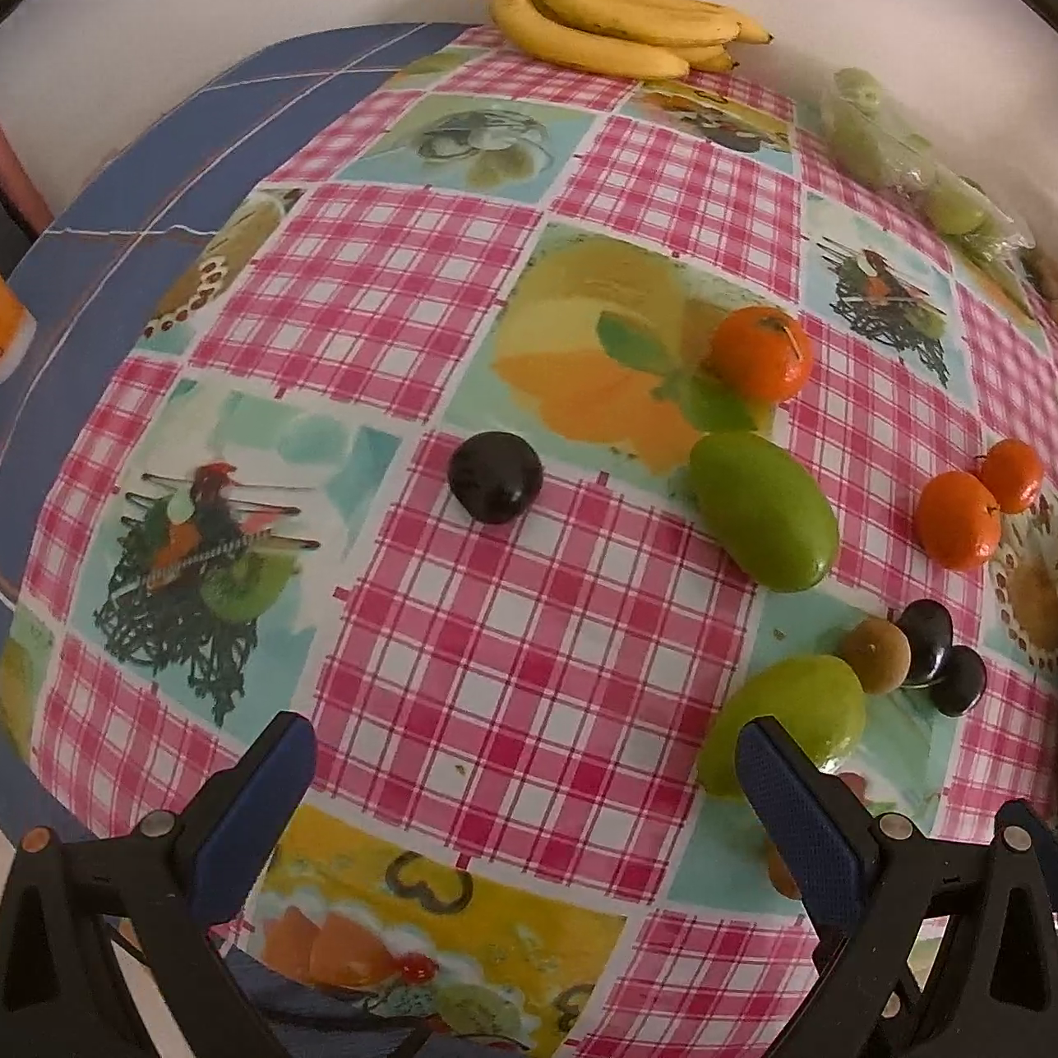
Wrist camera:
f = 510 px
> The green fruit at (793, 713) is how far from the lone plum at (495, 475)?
103 mm
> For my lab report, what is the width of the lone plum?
27 mm
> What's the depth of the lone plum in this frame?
137 mm
